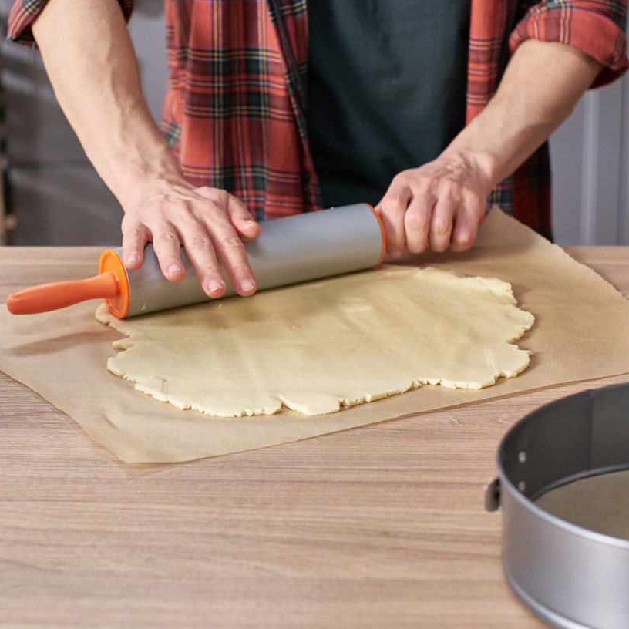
Tell me how long the rolled dough located at (325, 343) is, end to end. A rough figure will do.
0.4 metres.
please estimate depth for the rolled dough located at (325, 343)
A rough figure will do.
1.5 metres.
